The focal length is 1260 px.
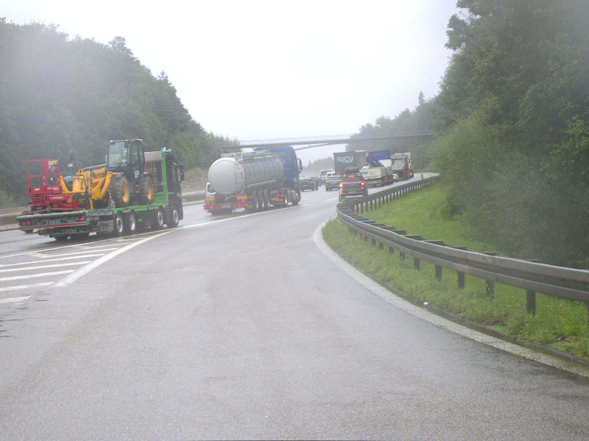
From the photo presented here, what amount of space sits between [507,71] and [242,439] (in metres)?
23.6

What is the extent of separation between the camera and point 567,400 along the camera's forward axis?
915 cm

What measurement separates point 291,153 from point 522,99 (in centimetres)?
4611

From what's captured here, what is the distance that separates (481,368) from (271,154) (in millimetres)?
60617

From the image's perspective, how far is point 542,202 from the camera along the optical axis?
28.2 meters

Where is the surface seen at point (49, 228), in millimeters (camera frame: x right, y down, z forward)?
(-8626, 289, 44392)

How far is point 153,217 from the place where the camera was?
48.1 meters

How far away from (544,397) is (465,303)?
6681 millimetres

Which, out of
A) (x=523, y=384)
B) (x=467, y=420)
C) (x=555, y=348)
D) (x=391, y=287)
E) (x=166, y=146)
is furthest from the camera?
(x=166, y=146)

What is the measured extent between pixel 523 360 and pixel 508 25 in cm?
1972

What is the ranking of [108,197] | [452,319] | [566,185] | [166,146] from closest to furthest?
1. [452,319]
2. [566,185]
3. [108,197]
4. [166,146]

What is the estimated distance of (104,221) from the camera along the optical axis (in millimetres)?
44872

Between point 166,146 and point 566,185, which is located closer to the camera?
point 566,185

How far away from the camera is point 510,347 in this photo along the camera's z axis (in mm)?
12498

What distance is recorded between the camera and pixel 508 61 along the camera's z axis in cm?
3068

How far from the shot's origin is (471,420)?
851cm

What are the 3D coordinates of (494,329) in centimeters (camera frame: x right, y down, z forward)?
(231, 125, 1460)

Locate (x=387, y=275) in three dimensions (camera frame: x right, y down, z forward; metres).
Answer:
(1.67, 0.97, 22.59)

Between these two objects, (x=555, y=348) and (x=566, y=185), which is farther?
(x=566, y=185)

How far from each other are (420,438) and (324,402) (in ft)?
4.60

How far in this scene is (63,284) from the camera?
2233 centimetres

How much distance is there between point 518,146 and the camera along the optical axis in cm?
3759

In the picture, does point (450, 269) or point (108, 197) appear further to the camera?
point (108, 197)
